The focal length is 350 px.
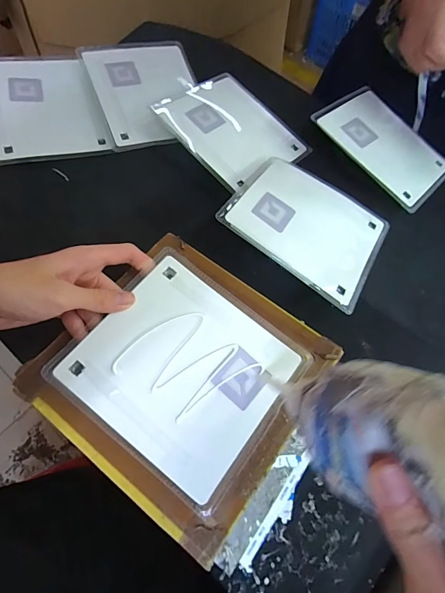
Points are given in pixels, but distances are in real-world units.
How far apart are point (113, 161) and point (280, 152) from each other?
0.736 ft

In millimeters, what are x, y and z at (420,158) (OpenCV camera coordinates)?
(261, -182, 457)

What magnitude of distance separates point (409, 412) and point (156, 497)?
20.3 centimetres

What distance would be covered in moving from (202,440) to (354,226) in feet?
0.964

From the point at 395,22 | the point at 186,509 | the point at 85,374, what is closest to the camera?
the point at 186,509

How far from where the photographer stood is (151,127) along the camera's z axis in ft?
1.526

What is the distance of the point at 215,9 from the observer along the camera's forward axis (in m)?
0.646

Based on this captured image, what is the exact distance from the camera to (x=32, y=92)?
464mm

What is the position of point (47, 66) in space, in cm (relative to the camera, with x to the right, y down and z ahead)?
(-24.2, -32.0, 48.0)

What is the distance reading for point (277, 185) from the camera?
0.401 m

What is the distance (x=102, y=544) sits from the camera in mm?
389

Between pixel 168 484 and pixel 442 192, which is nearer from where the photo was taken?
pixel 168 484

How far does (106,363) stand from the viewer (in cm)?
28.8

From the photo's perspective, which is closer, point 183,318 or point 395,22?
point 183,318

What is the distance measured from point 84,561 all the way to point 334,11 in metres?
1.944

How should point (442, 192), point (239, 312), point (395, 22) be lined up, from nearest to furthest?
point (239, 312), point (442, 192), point (395, 22)

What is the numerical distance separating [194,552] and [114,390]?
0.130 metres

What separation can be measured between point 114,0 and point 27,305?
629 millimetres

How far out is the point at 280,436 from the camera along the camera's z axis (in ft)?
0.914

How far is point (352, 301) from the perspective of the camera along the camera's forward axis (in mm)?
365

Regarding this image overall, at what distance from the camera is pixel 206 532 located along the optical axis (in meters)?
0.249

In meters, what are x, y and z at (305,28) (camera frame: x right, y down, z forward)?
(0.376, -1.217, 1.571)

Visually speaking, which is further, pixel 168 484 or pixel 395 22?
pixel 395 22
